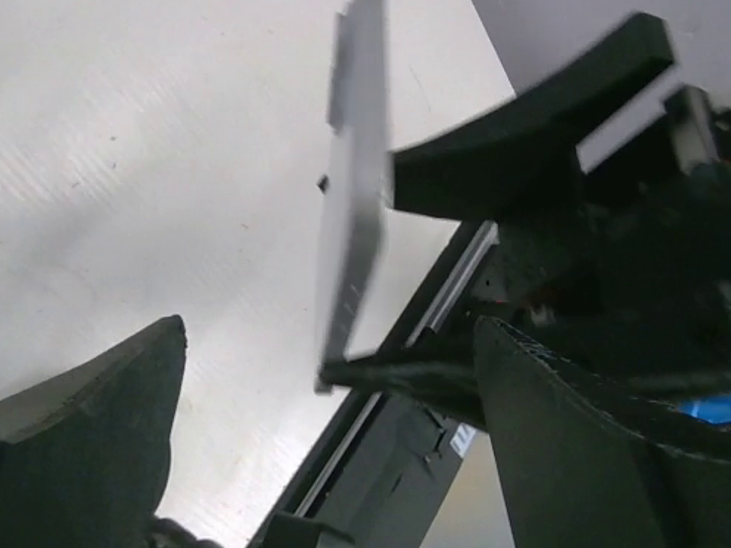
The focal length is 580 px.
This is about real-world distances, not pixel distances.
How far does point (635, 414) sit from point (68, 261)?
32.8cm

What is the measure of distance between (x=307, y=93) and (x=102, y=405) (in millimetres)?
397

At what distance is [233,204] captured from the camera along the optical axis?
1.344 feet

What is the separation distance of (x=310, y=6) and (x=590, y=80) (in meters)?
0.328

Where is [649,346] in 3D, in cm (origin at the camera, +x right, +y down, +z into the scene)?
(7.5, 1.9, 15.6)

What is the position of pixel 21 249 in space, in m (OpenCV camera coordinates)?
(-0.194, -0.014, 0.313)

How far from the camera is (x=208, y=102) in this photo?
0.394 meters

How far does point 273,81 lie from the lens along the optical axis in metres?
0.432

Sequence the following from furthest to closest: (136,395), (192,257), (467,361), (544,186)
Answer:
(192,257)
(544,186)
(467,361)
(136,395)

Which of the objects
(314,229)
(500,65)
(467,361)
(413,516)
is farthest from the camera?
(500,65)

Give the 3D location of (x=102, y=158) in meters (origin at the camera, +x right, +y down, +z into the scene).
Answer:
(-0.161, -0.071, 0.344)

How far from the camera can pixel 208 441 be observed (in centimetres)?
39.7

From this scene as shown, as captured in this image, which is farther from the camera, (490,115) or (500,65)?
(500,65)

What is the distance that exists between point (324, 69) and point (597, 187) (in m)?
0.309

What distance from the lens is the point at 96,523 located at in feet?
0.302

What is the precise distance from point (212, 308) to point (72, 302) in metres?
0.094

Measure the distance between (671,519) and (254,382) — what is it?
1.250ft

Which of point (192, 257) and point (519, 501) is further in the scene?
point (192, 257)

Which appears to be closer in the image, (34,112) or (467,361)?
(467,361)

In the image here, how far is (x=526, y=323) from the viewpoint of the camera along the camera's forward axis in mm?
233

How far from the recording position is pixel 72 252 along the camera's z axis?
333 millimetres

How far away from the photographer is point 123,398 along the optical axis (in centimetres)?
10.3

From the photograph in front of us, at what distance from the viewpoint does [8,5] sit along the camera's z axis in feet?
1.004
